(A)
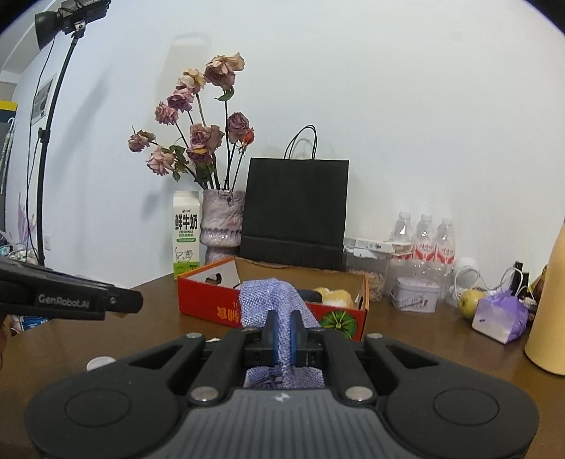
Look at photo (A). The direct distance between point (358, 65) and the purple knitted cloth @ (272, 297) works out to 0.76 m.
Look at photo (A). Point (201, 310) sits 0.43 m from the camera.
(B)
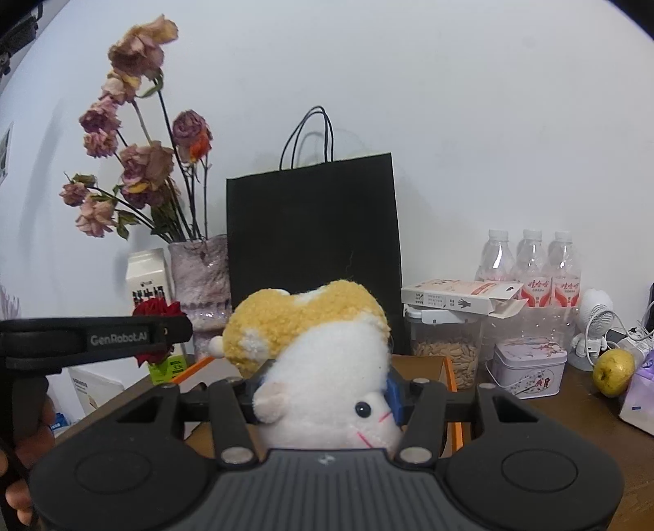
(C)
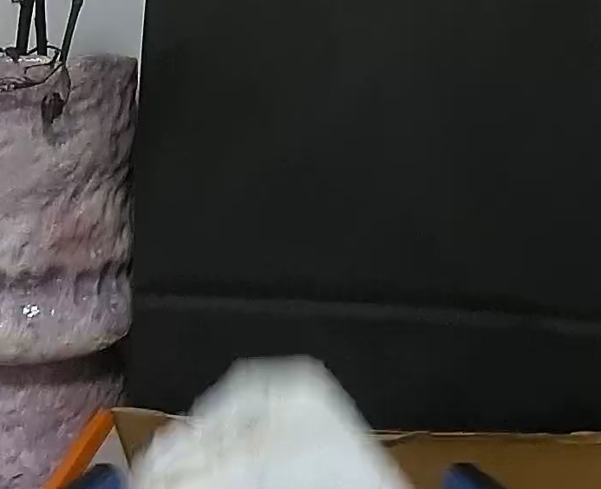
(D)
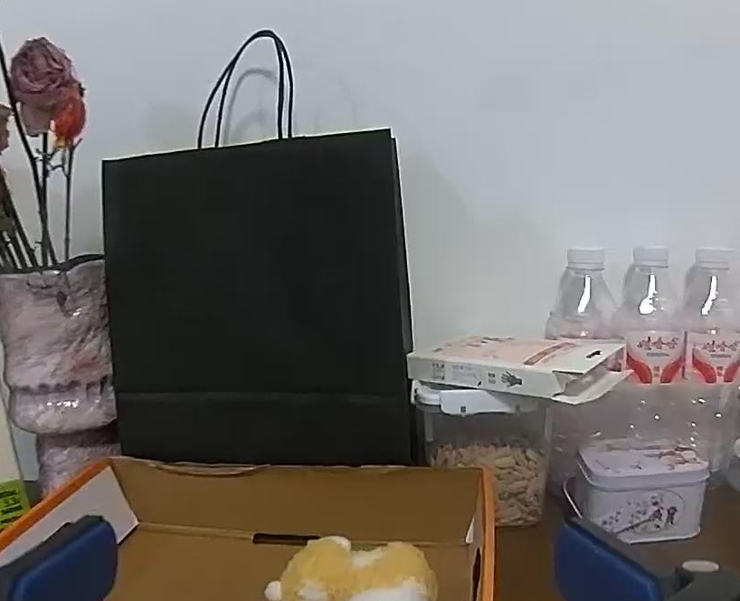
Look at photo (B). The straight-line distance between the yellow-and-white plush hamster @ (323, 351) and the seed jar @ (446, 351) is 0.32 m.
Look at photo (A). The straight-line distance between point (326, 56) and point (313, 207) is 0.49 m.
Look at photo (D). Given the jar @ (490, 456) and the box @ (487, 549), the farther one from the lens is the jar.
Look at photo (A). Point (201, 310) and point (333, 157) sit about 0.51 m from each other.
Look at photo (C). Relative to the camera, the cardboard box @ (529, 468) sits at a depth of 0.29 m.
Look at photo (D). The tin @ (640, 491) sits 0.48 m from the camera.
